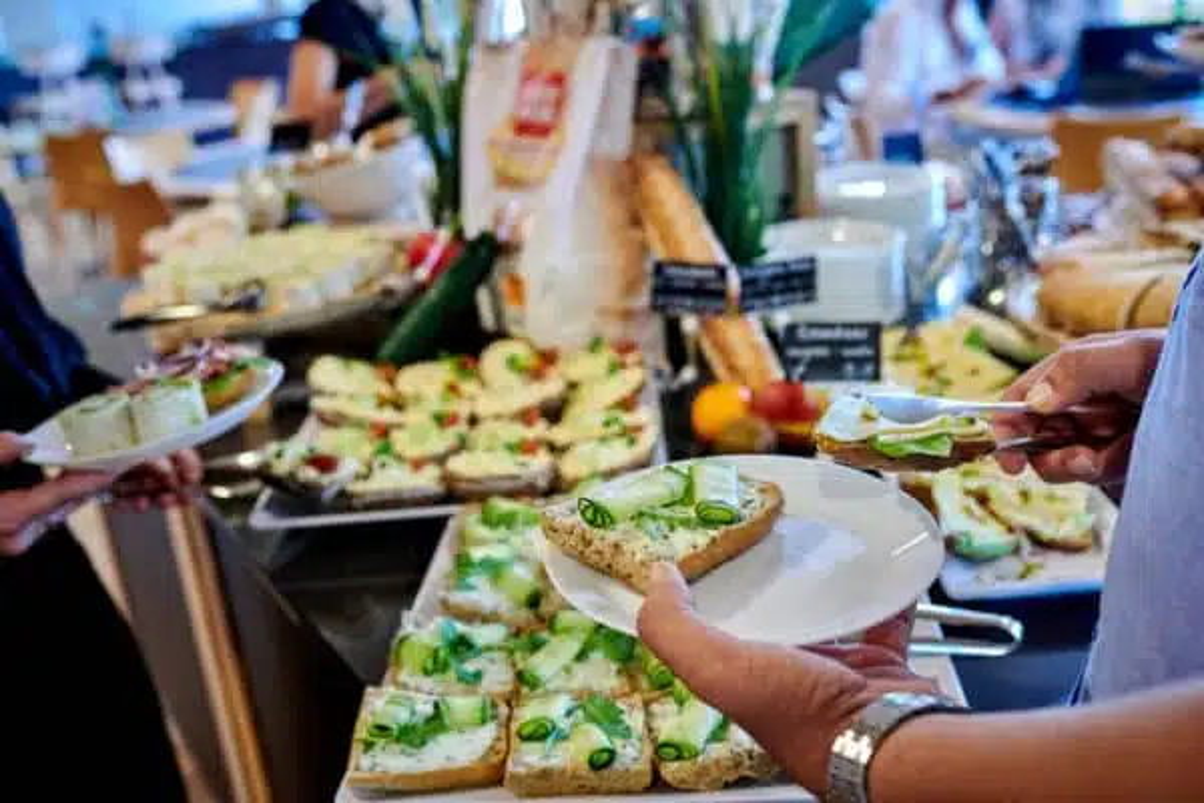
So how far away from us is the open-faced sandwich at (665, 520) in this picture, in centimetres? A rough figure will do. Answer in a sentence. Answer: From the lens, the open-faced sandwich at (665, 520) is about 110 cm away.
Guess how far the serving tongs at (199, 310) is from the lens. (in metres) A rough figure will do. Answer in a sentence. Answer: Seen from the camera, the serving tongs at (199, 310) lies at a depth of 1.89 m.
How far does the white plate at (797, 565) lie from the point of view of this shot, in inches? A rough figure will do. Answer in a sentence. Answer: Along the camera's viewing axis, the white plate at (797, 565) is 43 in out.
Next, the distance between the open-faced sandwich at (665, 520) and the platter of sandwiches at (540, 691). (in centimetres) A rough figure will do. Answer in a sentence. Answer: The segment joining the open-faced sandwich at (665, 520) and the platter of sandwiches at (540, 691) has a length of 14 cm.
